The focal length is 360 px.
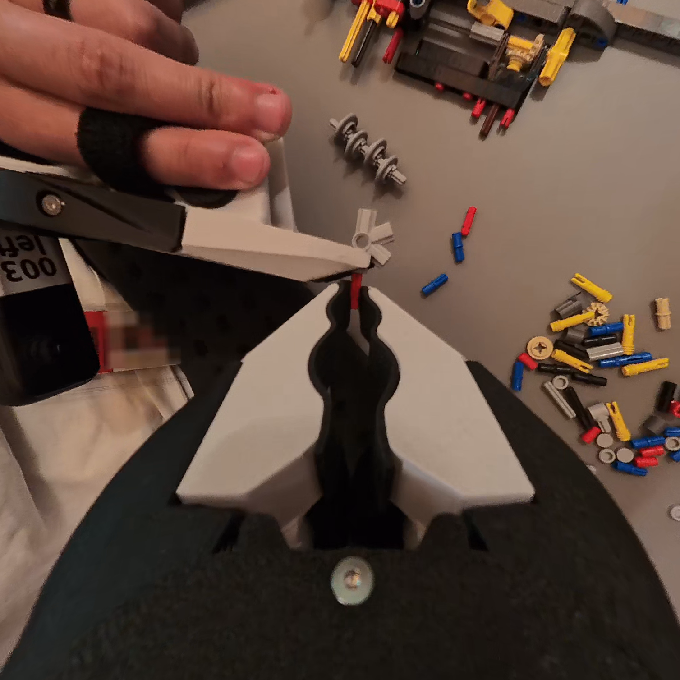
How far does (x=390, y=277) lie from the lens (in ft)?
0.706

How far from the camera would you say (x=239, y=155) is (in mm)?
120

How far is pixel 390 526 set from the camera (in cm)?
21.5

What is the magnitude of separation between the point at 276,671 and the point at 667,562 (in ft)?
0.834

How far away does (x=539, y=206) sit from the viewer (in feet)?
0.614

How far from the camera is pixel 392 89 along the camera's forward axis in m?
0.200

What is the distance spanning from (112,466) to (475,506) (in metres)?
0.250

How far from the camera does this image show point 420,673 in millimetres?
42

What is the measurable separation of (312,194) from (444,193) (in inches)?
3.11

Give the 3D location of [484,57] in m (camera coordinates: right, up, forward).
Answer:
(0.077, 0.150, 0.183)

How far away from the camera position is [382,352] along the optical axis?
101mm

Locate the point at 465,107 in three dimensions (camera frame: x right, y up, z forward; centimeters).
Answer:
(6.9, 12.8, 19.1)

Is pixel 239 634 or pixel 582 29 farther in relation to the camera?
pixel 582 29

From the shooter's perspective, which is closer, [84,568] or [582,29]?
[84,568]

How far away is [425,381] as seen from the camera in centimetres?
8.8

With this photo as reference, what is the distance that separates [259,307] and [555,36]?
0.211 metres

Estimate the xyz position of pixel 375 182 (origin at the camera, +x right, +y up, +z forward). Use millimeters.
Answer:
(21, 88, 199)

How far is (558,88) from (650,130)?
50 millimetres

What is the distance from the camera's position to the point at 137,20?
0.370 feet

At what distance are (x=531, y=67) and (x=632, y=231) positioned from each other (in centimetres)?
9.8
